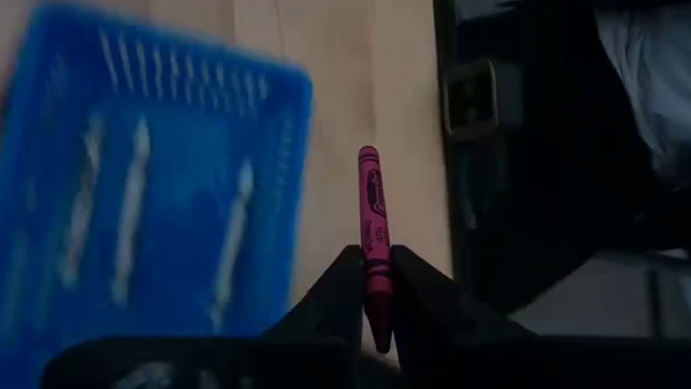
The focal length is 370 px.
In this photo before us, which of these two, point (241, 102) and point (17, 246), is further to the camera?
point (241, 102)

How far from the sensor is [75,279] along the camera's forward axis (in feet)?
0.602

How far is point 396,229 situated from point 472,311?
0.654 ft

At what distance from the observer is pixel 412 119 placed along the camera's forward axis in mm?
276

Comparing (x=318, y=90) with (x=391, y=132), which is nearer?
(x=318, y=90)

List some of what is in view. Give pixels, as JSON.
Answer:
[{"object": "pinkish-red crayon", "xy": [372, 208]}]

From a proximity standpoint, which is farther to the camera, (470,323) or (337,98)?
(337,98)

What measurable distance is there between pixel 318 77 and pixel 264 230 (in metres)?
0.110

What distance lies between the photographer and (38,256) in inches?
6.49

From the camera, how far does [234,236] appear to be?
0.693 ft

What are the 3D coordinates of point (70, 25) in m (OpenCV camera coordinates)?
(-0.111, -0.068, 0.149)

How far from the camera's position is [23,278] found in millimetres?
154

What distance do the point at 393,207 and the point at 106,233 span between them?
0.175 meters

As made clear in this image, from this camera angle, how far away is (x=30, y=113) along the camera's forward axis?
14.1 cm

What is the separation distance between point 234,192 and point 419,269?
0.156m

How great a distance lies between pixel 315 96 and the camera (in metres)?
0.246

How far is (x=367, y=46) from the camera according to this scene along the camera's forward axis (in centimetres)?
26.3

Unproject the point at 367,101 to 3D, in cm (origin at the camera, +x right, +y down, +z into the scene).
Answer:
(1.5, -6.5, 26.1)
